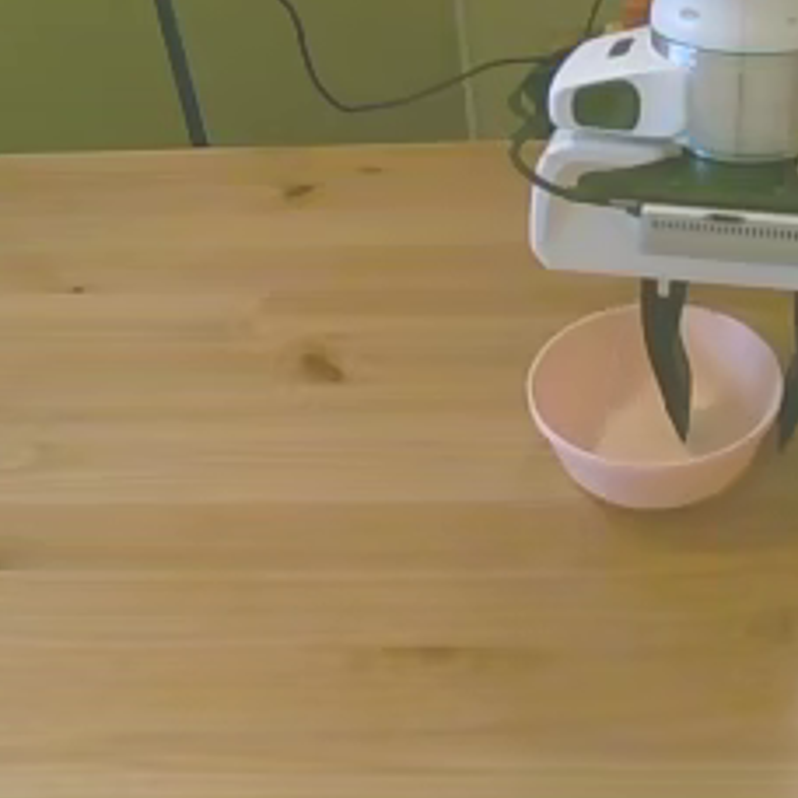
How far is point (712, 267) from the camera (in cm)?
64.8
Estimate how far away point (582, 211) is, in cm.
64.9
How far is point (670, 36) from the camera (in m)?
0.586
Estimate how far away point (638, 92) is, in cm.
59.8
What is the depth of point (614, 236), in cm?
65.1
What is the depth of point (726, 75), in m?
0.577
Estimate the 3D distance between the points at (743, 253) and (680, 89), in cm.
9.4
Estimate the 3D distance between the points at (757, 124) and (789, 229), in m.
0.066
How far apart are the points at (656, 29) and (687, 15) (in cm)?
2.8
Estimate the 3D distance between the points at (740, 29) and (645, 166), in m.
0.090
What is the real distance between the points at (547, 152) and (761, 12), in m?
0.123
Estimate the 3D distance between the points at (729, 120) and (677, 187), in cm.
6.0
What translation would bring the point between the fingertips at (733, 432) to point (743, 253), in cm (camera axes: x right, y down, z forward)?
-0.1, -9.2, -6.8
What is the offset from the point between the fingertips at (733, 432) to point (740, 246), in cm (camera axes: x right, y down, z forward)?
-0.3, -9.5, -6.9
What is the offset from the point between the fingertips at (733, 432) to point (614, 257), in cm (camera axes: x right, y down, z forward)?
-6.1, -9.0, -5.3
